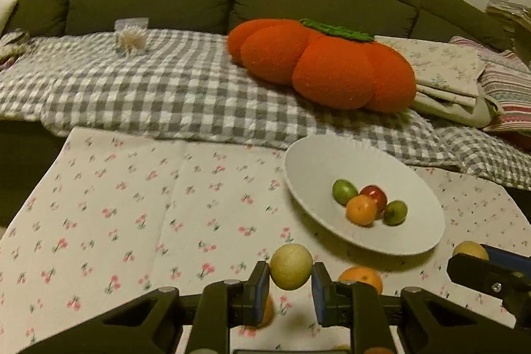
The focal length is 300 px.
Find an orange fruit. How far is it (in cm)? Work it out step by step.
Position in the image: (362, 206)
Edges: (362, 194), (362, 226)
Apparent size = 226 - 194 = 32 px
True size ≈ 3.4 cm
Distance = focal length · true size / apparent size = 300 · 3.4 / 32 = 31.9 cm
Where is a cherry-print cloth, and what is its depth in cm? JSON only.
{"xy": [124, 217], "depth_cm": 27.2}
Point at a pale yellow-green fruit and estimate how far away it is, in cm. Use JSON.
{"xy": [291, 262], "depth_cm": 14.8}
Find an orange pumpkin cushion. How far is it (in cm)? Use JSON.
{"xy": [333, 71], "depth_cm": 39.8}
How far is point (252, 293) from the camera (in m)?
0.11
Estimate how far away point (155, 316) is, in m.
0.07
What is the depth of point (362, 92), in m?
0.42
